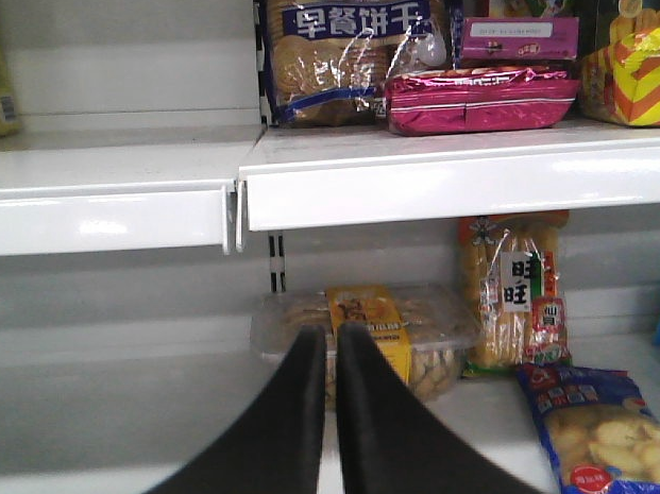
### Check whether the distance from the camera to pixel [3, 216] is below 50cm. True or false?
True.

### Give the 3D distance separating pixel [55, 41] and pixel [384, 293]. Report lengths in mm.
Approx. 458mm.

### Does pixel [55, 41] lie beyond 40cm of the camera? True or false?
True.

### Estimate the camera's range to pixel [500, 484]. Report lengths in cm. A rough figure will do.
Approx. 6cm.

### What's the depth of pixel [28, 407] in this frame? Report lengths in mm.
Approx. 603mm.

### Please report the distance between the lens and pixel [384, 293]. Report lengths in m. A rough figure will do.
Approx. 0.62m.

